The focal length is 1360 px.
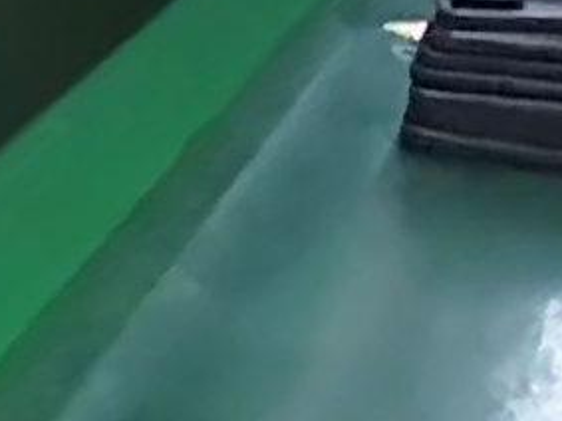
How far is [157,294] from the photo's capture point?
2.194 ft

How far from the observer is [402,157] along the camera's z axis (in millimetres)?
796

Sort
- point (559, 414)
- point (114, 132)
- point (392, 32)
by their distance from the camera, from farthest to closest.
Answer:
point (392, 32) > point (114, 132) > point (559, 414)

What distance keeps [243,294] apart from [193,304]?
28 millimetres

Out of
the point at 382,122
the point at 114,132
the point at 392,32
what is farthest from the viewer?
the point at 392,32

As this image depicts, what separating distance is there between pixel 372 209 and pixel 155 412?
9.75 inches

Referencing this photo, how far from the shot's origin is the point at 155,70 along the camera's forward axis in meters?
0.736

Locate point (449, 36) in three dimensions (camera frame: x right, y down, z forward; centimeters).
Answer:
(9.6, -9.9, 76.6)

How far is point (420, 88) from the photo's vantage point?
0.784m

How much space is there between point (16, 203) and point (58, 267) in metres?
0.042

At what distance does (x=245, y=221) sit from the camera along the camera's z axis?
28.11 inches

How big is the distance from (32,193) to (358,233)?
0.594 feet

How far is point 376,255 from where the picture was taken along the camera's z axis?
77.2 centimetres

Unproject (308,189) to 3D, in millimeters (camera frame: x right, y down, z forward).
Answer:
(16, -12, 765)

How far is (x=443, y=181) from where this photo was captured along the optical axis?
0.794 m

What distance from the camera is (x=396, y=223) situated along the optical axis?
31.21 inches

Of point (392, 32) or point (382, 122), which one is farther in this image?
point (392, 32)

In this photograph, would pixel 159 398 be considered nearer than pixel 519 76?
Yes

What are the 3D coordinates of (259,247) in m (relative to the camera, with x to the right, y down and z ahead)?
(-0.011, 0.019, 0.709)

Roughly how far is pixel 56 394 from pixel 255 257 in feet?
0.486

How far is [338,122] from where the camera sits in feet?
2.732

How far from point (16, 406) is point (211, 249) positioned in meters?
0.144
